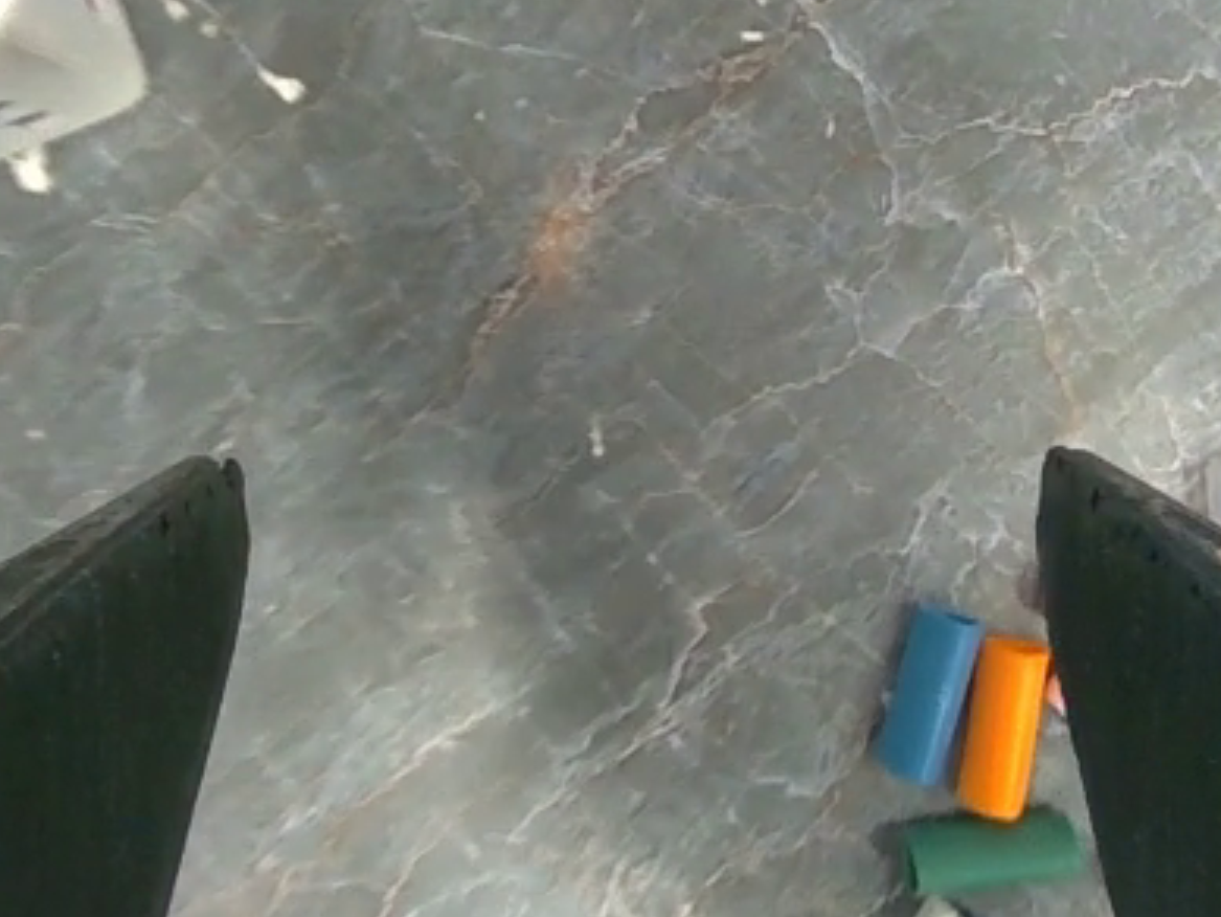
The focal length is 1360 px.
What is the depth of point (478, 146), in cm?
24.7
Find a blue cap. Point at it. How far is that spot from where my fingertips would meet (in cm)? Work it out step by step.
Where the fingertips would meet: at (637, 488), depth ≈ 14.9 cm
Blue cap: at (914, 739), depth ≈ 24.3 cm
Ahead = object depth - fingertip depth = 24.3 - 14.9 = 9.4 cm
Right of the fingertips ≈ 4.9 cm
Down from the fingertips ≈ 5.7 cm
Distance = √(ahead² + right² + down²) = √(9.4² + 4.9² + 5.7²) = 12.0 cm
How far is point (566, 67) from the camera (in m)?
0.248
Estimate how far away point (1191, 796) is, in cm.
10.7
